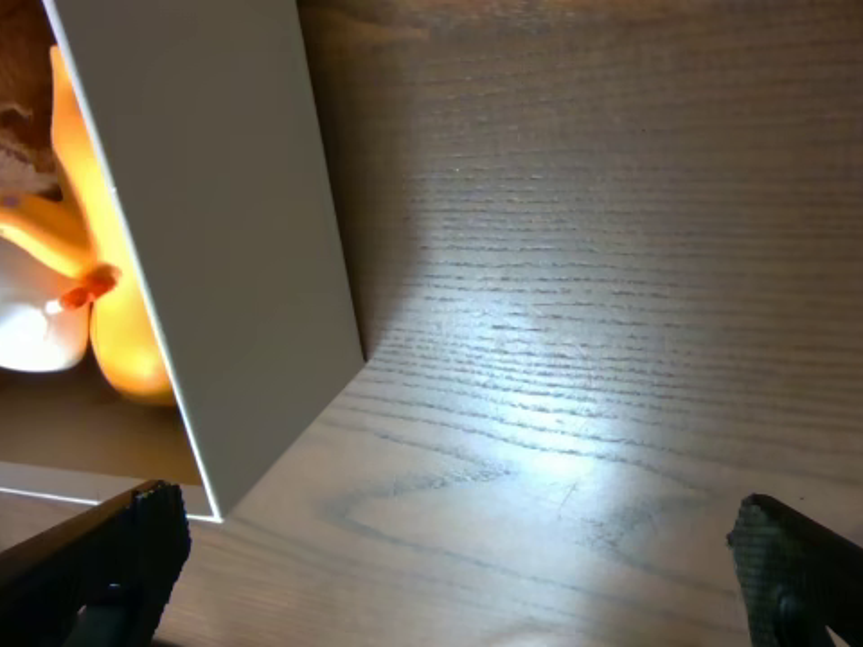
Robot, is the yellow toy seen at (35, 221) under 8 cm from your finger tips? (yes/no)
=> no
Robot, is the white toy seen at (2, 311) under 29 cm from your finger tips? (yes/no)
=> yes
